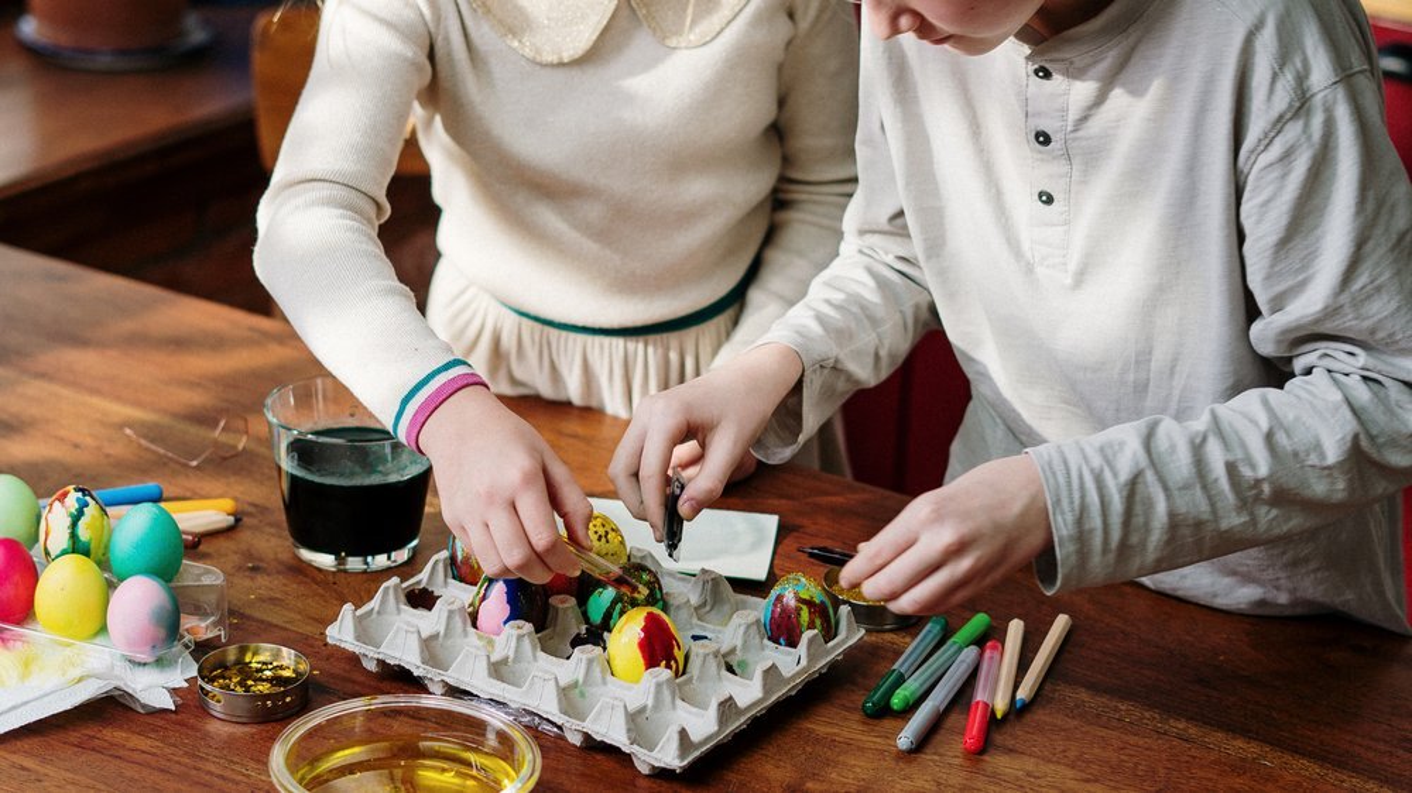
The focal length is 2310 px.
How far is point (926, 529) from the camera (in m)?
1.197
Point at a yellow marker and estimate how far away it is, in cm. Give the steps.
Pixel: (185, 507)
Endpoints: (108, 511), (235, 504)
Apparent span = √((235 - 108)² + (511 - 504)²) = 127 px
Real span ≈ 7.7 cm
Distance from the camera = focal length · real span / apparent span = 2310 · 7.7 / 127 = 140.1 cm
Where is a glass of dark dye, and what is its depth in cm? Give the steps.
Pixel: (345, 479)
Endpoints: (292, 383), (391, 566)
Apparent span = √((391 - 292)² + (566 - 383)²) = 208 px
Real span ≈ 12.2 cm
Distance from the camera = focal length · real span / apparent span = 2310 · 12.2 / 208 = 135.5 cm
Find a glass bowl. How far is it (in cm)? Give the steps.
Pixel: (403, 748)
Endpoints: (270, 751), (538, 748)
Apparent span = √((538 - 270)² + (751 - 748)²) = 268 px
Real span ≈ 13.7 cm
Distance from the camera = focal length · real span / apparent span = 2310 · 13.7 / 268 = 118.1 cm
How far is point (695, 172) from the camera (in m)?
1.569
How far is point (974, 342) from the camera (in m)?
1.471
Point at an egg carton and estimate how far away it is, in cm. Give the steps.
Pixel: (585, 672)
Endpoints: (326, 634), (826, 668)
Apparent span = √((826 - 326)² + (668 - 634)²) = 501 px
Real span ≈ 26.9 cm
Distance from the camera = focal length · real span / apparent span = 2310 · 26.9 / 501 = 124.0 cm
